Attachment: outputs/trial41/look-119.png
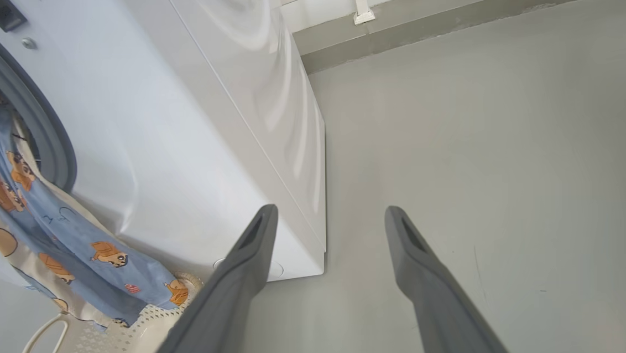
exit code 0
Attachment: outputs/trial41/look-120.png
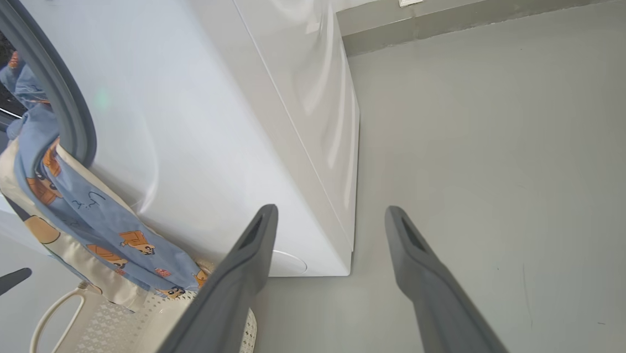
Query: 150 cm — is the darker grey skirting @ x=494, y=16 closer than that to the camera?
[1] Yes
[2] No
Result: 1
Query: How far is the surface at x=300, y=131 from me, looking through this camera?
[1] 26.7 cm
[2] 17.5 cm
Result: 1
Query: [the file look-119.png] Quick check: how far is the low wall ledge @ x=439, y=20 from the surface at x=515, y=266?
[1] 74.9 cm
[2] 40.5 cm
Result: 1
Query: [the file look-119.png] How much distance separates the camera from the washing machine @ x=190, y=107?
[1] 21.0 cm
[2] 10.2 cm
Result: 1
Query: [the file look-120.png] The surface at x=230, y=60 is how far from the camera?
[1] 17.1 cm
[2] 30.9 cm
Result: 1
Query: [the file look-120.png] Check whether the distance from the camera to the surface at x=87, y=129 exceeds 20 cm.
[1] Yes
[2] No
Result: 1
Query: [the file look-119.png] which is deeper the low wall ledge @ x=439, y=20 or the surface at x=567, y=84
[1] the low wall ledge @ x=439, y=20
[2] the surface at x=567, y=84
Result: 1
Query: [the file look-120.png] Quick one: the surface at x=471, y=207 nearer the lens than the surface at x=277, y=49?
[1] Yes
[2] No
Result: 2
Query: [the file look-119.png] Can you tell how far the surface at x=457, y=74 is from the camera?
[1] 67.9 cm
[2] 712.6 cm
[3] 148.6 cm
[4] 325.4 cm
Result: 1
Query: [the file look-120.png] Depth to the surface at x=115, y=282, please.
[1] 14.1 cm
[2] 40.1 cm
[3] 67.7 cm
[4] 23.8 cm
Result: 2
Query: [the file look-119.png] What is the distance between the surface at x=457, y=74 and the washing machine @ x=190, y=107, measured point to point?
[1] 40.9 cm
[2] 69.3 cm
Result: 2
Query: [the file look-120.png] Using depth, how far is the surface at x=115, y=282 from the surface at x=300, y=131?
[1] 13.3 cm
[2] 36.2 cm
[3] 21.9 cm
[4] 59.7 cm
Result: 2
